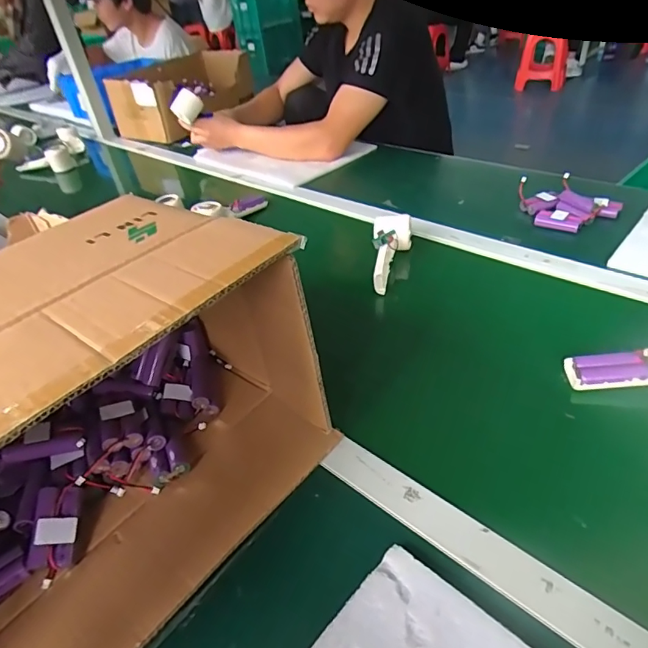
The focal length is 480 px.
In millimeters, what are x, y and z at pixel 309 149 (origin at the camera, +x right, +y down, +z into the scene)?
(-33, -408, 1119)

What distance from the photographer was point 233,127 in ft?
3.737

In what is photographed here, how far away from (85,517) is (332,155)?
36.24 inches

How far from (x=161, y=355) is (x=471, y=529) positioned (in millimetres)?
346

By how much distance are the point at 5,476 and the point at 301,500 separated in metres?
0.274

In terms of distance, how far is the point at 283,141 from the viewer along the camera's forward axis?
3.681ft

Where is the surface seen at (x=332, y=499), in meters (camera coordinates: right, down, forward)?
(0.008, 0.163, 0.446)

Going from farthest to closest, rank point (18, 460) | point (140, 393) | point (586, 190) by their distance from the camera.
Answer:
1. point (586, 190)
2. point (140, 393)
3. point (18, 460)

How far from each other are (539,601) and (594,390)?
9.77 inches

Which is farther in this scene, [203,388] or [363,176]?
[363,176]

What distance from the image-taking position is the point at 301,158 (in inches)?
44.04

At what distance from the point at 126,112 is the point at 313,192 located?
72.3 cm

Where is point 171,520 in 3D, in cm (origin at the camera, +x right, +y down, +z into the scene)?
(-13.8, 17.7, 43.3)

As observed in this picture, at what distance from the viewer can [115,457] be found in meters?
0.453

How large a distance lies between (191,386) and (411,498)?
10.21 inches

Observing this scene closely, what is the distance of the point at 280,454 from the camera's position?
47.1 cm

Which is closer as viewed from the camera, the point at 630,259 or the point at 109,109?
the point at 630,259

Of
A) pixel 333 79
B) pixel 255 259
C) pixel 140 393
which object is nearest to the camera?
pixel 255 259

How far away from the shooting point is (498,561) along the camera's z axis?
38.5 cm

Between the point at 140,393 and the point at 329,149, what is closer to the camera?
the point at 140,393

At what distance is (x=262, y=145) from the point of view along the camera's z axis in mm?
1124

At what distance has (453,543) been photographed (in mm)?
399

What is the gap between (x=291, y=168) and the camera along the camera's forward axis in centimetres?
107.8
